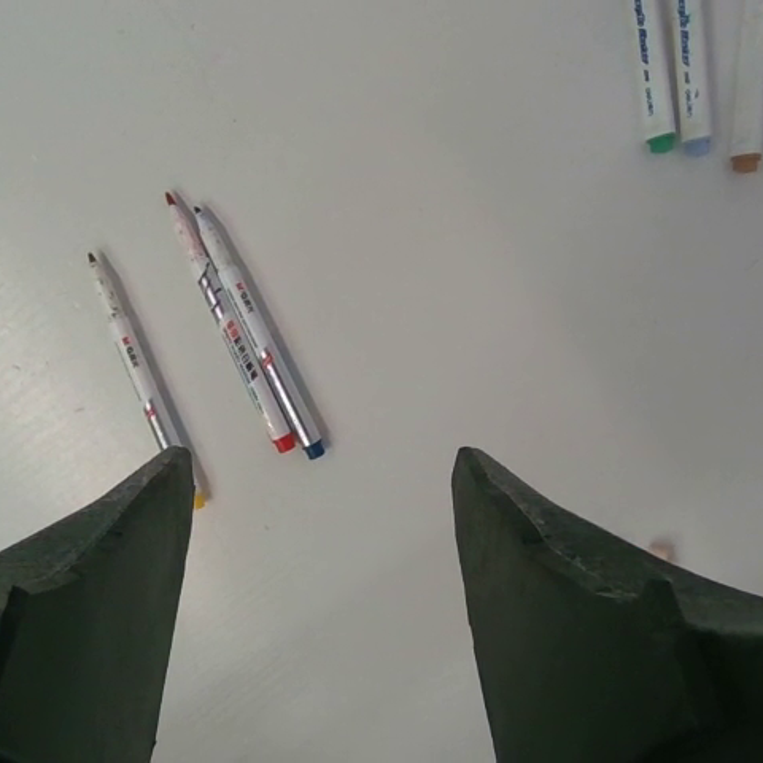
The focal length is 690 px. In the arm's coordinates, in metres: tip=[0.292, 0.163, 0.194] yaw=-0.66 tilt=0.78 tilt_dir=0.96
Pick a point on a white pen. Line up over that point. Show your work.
White pen: pixel (290, 398)
Where the gripper would land: (345, 373)
Offset right in the image ≈ -0.026 m
Offset up in the image ≈ -0.012 m
Image right, in the arm's axes = (cos(yaw), sin(yaw)) = (cos(-0.66), sin(-0.66)) = (0.790, -0.613)
Image up, in the arm's axes = (-sin(yaw), cos(yaw)) = (0.613, 0.790)
Move = offset right * image right + offset up * image up = -0.026 * (0.790, -0.613) + (-0.012) * (0.613, 0.790) = (-0.028, 0.006) m
Goal = tip + move = (0.292, 0.163) + (-0.028, 0.006) = (0.264, 0.169) m
Length of the move = sqrt((-0.028)^2 + 0.006^2) = 0.029 m
Lined up to begin with (within 0.02 m)? 0.029 >= 0.02, so no
